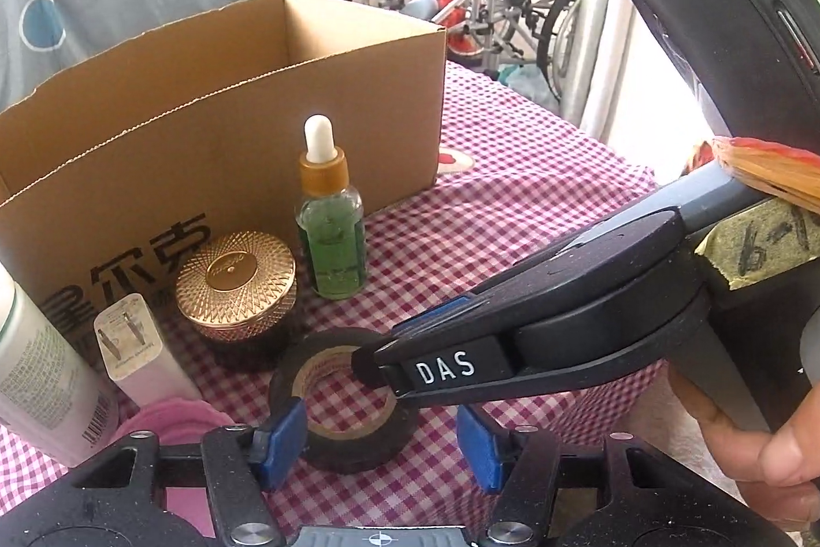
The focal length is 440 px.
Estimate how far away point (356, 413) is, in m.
0.180
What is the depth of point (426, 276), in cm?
23.6
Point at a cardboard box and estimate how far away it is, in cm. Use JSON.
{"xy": [167, 143], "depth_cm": 15.7}
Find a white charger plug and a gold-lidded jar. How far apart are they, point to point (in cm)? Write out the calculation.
White charger plug: at (141, 365), depth ≈ 15.3 cm
Gold-lidded jar: at (237, 287), depth ≈ 17.8 cm
Offset in the image plane ≈ 4.6 cm
Depth offset = 17.8 - 15.3 = 2.5 cm
Total distance = √(offset in the image plane² + depth offset²) = √(4.6² + 2.5²) = 5.2 cm
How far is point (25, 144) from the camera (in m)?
0.250
